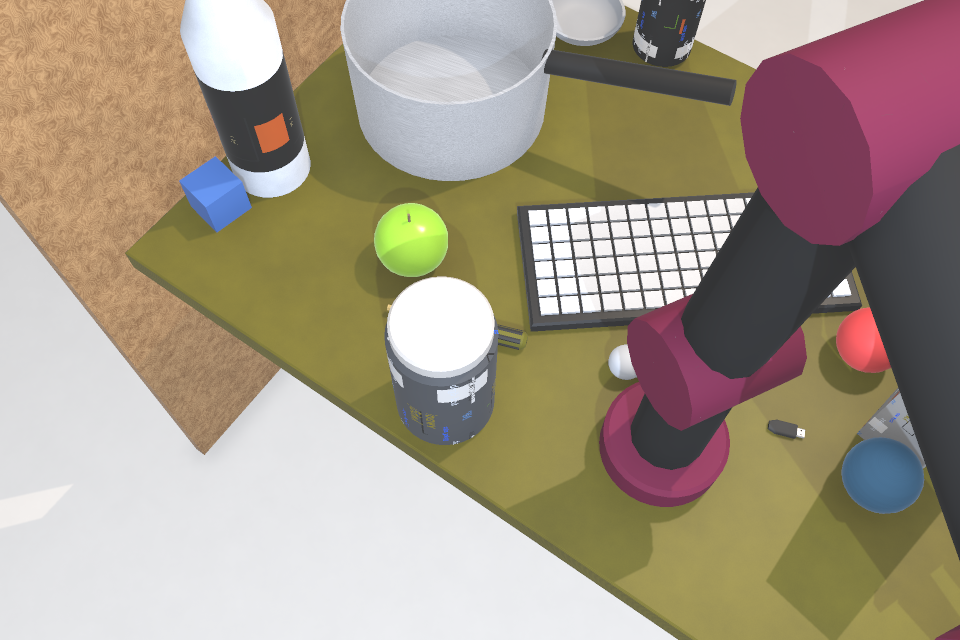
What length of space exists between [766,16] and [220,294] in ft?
5.929

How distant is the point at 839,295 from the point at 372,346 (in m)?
0.423

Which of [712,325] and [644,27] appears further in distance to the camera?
[644,27]

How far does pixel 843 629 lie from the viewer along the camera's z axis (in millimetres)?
696

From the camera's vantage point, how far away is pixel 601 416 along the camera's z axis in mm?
776

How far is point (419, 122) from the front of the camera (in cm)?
81.4

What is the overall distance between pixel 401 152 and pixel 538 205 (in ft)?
0.464

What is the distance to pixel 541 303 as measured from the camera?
80.7 cm

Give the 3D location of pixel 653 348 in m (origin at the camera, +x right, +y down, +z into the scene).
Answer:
(0.110, 0.018, 0.574)

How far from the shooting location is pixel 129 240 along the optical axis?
1158 millimetres

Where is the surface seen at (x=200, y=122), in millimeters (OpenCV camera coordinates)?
(-358, -253, 1154)

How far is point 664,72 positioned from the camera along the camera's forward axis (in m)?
0.781

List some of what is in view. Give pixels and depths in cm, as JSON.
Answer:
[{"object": "plug", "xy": [785, 429], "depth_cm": 76.5}, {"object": "pot", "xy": [471, 68], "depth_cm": 95.3}]

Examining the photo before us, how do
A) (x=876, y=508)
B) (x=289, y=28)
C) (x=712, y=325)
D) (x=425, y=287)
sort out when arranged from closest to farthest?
(x=712, y=325)
(x=425, y=287)
(x=876, y=508)
(x=289, y=28)

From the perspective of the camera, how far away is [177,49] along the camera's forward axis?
1050 millimetres

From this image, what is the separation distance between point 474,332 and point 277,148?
0.991 feet

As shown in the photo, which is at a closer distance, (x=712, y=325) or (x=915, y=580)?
(x=712, y=325)

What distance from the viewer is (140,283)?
1226mm
